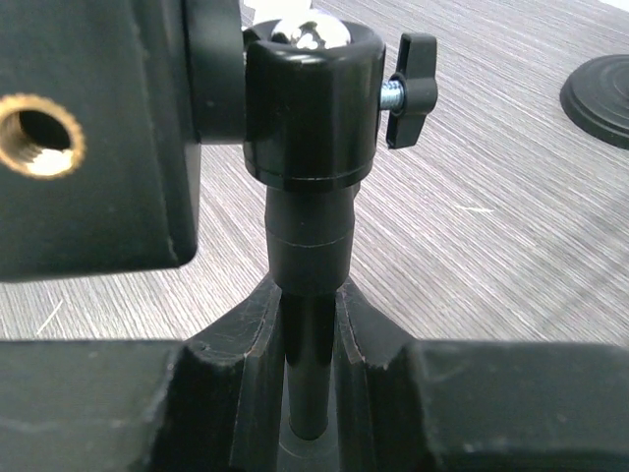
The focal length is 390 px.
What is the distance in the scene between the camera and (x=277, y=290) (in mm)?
117

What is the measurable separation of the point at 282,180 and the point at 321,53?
0.077 feet

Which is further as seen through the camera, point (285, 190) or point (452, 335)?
point (452, 335)

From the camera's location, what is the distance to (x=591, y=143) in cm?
30.0

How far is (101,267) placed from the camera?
0.050m

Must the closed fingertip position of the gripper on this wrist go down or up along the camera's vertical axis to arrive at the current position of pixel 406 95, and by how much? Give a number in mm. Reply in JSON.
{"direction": "up", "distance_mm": 46}

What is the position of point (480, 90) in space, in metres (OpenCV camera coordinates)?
(0.148, -0.130, 0.344)

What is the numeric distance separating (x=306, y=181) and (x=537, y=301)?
21.1cm

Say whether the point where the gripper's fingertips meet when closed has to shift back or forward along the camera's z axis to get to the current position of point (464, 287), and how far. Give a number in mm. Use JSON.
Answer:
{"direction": "forward", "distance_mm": 88}

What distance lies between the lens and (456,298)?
23.3cm

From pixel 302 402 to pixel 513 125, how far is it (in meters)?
0.289

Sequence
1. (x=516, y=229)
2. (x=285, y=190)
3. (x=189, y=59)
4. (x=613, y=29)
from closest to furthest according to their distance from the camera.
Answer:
(x=189, y=59), (x=285, y=190), (x=516, y=229), (x=613, y=29)

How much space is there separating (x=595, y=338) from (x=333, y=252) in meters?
0.202

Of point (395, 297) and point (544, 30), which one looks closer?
point (395, 297)

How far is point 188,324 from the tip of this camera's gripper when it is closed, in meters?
0.120

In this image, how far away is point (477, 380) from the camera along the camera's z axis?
3.2cm

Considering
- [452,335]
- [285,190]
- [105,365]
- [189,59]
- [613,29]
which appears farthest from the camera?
[613,29]

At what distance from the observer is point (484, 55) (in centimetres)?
37.5

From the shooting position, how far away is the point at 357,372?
0.226 feet

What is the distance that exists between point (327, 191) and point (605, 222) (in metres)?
0.265

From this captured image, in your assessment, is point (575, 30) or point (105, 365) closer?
point (105, 365)

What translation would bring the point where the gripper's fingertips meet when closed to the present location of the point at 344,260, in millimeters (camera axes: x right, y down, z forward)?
(10, -12, -50)

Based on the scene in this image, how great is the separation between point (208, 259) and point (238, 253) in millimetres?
20

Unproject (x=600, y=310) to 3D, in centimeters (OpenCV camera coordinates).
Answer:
(16.7, 4.4, 22.3)

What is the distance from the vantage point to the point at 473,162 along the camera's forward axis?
0.296 meters

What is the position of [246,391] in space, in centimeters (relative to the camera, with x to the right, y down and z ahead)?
(-1.3, 2.9, 7.1)

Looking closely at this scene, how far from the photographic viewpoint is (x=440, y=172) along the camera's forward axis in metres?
0.292
